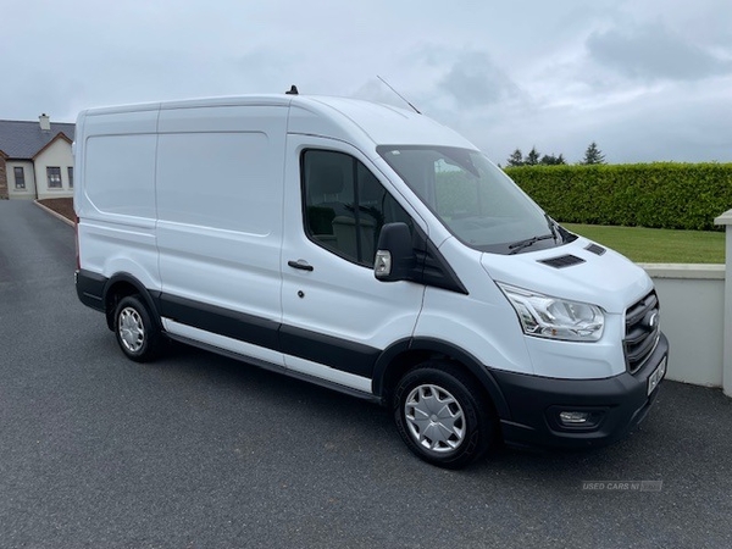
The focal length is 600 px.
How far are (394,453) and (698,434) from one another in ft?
7.36

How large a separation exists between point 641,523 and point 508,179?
2.68 metres

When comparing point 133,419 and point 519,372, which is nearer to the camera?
point 519,372

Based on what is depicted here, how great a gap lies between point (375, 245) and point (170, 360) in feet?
10.3

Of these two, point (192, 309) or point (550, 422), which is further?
point (192, 309)

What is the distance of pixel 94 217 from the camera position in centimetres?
612

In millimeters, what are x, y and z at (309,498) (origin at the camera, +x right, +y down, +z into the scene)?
(-336, 1325, 3523)

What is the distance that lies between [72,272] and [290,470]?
31.5 ft

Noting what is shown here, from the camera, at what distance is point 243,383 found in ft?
17.7

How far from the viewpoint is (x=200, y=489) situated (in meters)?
3.60

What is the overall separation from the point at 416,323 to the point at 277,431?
1.45m

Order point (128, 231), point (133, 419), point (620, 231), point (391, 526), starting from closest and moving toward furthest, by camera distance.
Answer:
point (391, 526) → point (133, 419) → point (128, 231) → point (620, 231)

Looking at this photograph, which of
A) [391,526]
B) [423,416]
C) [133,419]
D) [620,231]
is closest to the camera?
[391,526]

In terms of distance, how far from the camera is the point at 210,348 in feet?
17.2

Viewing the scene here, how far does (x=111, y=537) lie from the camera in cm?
313

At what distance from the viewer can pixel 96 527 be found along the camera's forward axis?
126 inches

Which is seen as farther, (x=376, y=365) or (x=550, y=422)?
(x=376, y=365)

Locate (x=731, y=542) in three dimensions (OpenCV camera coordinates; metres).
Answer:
(1.92, 1.40, 3.12)

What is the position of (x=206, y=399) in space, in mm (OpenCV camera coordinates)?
(-1345, 1057, 5031)

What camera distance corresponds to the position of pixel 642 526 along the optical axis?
10.7 feet

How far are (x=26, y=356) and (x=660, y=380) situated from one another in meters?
5.94

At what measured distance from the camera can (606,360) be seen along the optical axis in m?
3.33

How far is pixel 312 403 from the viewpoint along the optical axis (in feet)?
16.2
